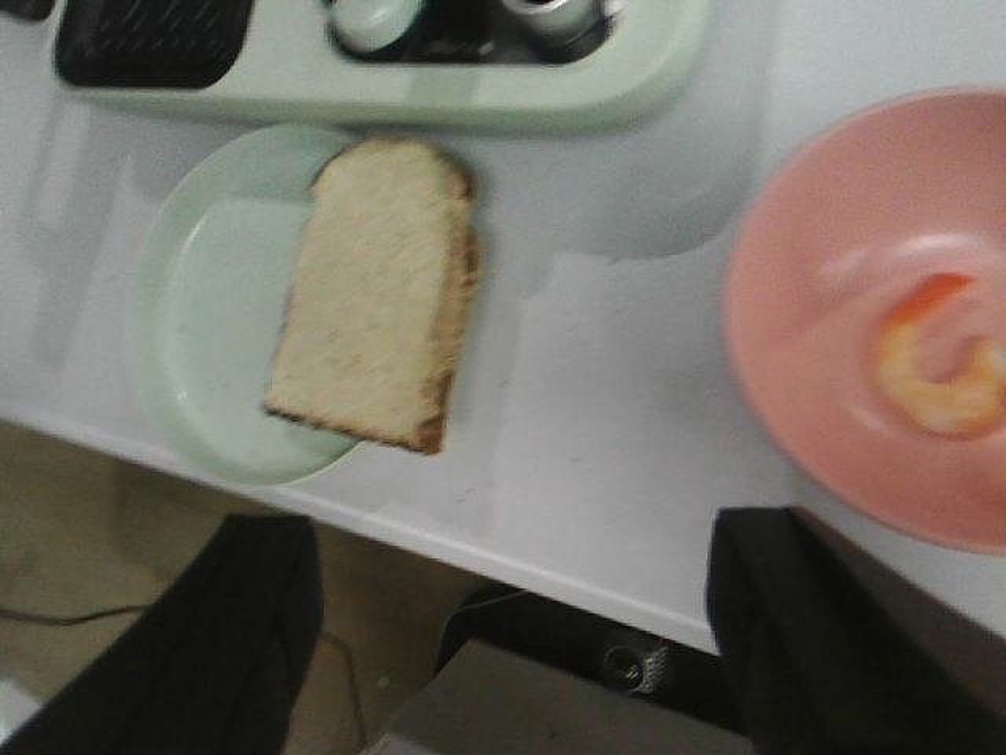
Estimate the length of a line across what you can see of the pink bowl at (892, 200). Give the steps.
Real span ≈ 12.3 cm
Opposite edges: (865, 110), (865, 511)
Apparent span = 511 − 110 = 401 px
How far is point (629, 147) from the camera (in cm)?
34.0
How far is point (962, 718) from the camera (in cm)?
6.7
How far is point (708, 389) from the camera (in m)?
0.307
